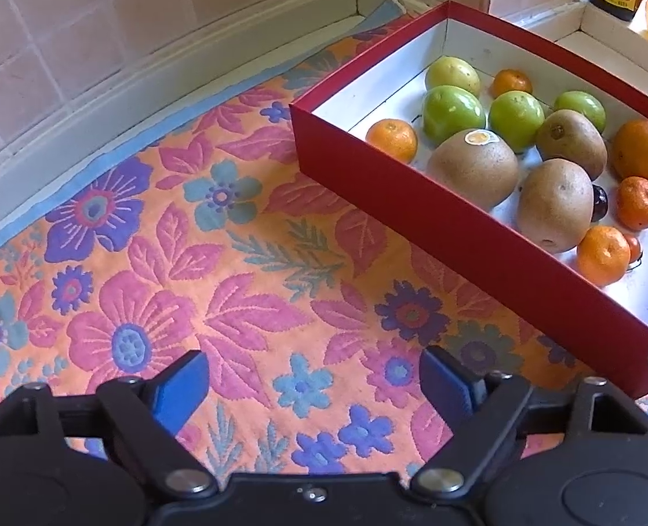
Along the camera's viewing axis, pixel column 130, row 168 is 13 inches out.
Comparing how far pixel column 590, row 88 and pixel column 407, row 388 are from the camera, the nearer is pixel column 407, row 388.
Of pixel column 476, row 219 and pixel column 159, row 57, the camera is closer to pixel column 476, row 219.
